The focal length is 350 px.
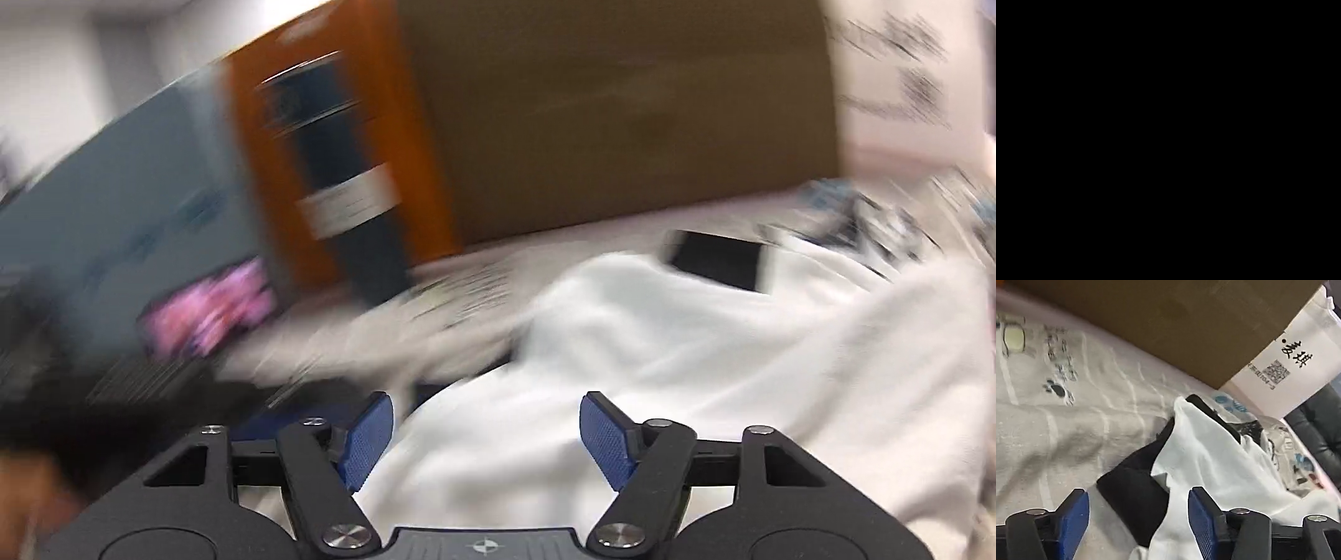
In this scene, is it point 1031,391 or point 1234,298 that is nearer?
point 1031,391

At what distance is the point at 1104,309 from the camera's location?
1.340 ft

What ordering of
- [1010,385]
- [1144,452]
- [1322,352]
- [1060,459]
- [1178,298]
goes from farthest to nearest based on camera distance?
1. [1322,352]
2. [1178,298]
3. [1144,452]
4. [1010,385]
5. [1060,459]

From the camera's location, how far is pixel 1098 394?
0.28 meters

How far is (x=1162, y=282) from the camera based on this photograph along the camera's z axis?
41.0cm

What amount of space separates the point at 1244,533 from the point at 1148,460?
0.489 feet

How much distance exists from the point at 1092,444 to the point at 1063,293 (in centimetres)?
23.8

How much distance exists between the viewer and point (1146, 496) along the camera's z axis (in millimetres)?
194

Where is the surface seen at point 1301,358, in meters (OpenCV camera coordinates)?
(0.274, -0.124, 0.679)

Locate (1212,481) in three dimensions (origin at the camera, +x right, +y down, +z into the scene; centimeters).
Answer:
(3.3, 4.6, 26.0)

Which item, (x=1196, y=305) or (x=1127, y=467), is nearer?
(x=1127, y=467)

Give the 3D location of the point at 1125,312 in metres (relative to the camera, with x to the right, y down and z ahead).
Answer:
(-0.053, -0.135, 0.425)

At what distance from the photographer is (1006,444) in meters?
0.15

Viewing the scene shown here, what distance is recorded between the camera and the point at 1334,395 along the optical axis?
1.68m

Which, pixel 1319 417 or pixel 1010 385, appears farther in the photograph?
pixel 1319 417

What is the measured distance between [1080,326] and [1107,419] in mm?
188

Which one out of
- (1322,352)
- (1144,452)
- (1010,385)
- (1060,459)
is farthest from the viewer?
(1322,352)

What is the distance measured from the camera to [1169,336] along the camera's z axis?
1.595ft

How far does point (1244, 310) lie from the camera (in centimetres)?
50.1

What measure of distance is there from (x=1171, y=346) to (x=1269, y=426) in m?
0.21

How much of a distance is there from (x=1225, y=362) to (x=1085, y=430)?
16.13 inches

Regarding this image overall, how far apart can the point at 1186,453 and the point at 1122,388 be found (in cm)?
9.9

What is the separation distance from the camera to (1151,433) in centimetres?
26.8
